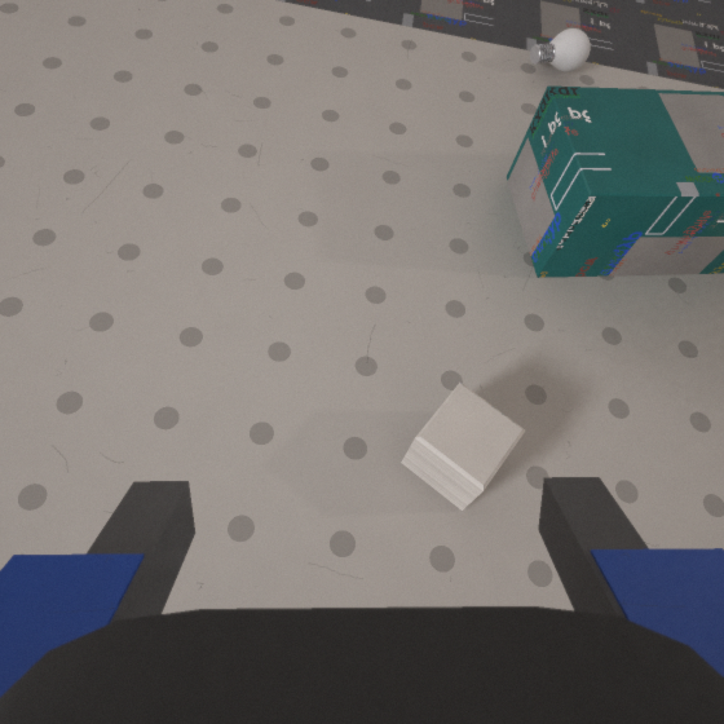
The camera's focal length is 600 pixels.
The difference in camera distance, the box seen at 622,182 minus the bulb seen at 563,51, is -11.8 cm.
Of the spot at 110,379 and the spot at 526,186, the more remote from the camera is the spot at 526,186.
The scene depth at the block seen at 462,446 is 23.2 cm.
